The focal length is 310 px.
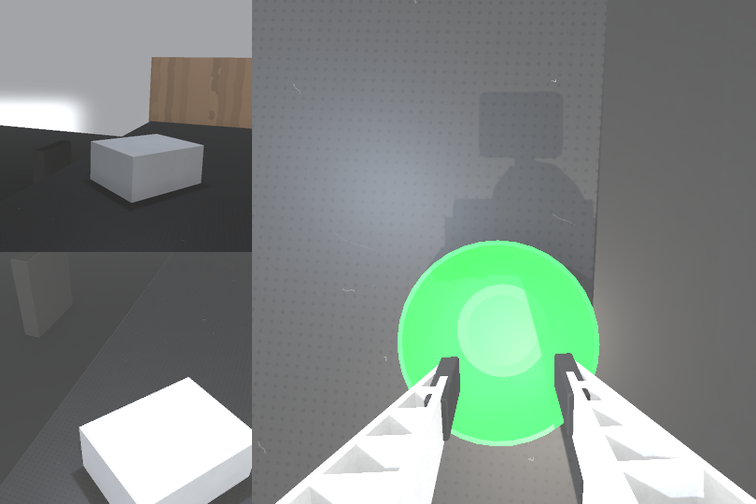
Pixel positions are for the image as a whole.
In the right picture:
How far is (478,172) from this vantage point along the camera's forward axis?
247mm

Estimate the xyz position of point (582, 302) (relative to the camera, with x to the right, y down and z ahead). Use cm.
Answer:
(5.1, 3.3, 19.8)

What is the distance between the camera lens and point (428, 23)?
0.846ft

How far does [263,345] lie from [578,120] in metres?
0.31

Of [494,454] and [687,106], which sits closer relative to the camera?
[494,454]

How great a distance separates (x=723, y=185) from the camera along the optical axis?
99.5 cm

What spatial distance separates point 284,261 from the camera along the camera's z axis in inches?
10.25

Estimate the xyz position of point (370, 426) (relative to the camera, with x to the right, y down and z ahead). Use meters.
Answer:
(-0.035, 0.046, 0.082)

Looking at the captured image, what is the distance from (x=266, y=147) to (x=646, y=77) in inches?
45.59

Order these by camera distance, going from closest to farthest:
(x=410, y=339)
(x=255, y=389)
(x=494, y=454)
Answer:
1. (x=410, y=339)
2. (x=494, y=454)
3. (x=255, y=389)

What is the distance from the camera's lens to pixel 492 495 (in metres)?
0.23

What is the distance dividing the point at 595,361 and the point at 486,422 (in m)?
0.09

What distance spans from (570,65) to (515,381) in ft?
0.82

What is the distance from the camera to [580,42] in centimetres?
24.4

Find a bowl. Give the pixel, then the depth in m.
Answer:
(498, 336), 0.235 m

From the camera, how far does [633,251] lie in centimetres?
101.5

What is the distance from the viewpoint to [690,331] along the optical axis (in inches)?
38.74

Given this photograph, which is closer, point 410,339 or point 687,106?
point 410,339
